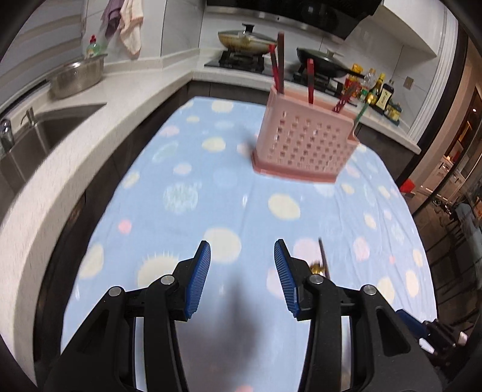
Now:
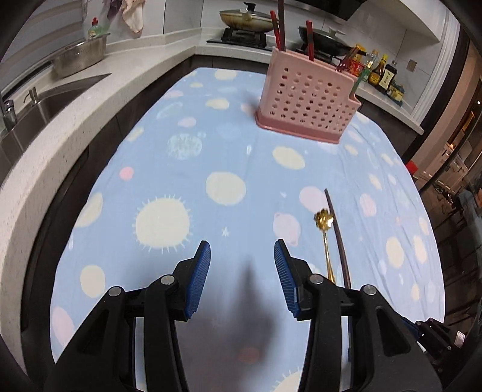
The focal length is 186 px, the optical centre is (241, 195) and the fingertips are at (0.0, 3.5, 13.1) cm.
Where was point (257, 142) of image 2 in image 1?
[253, 190]
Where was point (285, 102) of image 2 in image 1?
[282, 146]
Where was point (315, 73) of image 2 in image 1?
[314, 117]
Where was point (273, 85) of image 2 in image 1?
[270, 130]
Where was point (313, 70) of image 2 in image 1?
[311, 114]
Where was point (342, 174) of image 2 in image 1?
[337, 219]
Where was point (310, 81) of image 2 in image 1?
[308, 125]
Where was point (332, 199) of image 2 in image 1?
[325, 248]
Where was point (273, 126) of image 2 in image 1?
[270, 170]
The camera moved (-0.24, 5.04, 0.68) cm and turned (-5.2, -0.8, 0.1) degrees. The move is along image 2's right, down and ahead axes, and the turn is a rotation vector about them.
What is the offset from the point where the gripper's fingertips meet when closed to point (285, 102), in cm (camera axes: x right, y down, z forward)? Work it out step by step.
In image 1: (282, 146)
Lens distortion: too large to triangulate
Depth by eye ≈ 27.6 cm
Right of the camera ≈ 7.3 cm
Down from the camera ≈ -15.5 cm
Offset = (right, down, depth) - fingertips = (7.3, -15.5, 27.6) - (0.0, 3.5, 13.1) = (7.3, -19.0, 14.5) cm
If I closed now, would that point be between the fingertips? no
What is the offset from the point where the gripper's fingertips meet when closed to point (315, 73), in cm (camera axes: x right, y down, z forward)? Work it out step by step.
In image 1: (314, 117)
Lens distortion: too large to triangulate
Depth by eye ≈ 22.4 cm
Right of the camera ≈ 11.4 cm
Down from the camera ≈ -18.8 cm
Offset = (right, down, depth) - fingertips = (11.4, -18.8, 22.4) - (0.0, 3.5, 13.1) = (11.4, -22.3, 9.3) cm
If I closed now, would that point be between the fingertips? no
